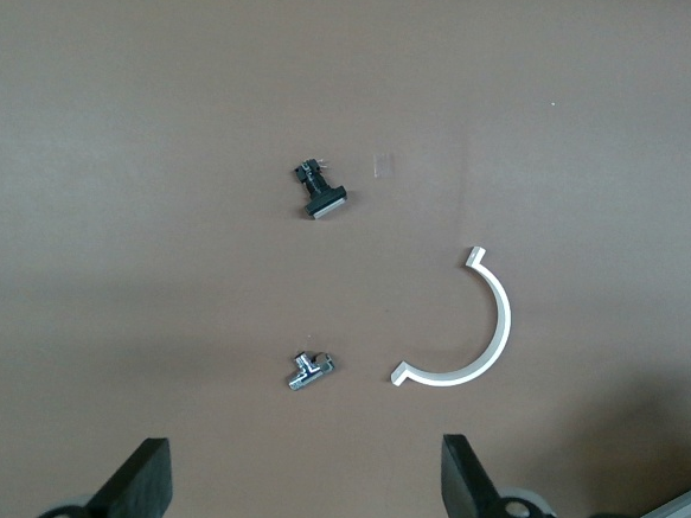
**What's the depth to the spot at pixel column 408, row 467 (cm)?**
58.2 cm

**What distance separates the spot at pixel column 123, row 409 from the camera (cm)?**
55.7 cm

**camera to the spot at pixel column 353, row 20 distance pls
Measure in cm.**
53.3 cm

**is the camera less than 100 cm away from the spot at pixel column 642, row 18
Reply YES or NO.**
YES

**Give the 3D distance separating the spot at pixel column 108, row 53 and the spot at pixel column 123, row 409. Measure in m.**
0.422 m

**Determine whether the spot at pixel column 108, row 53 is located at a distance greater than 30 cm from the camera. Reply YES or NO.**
YES

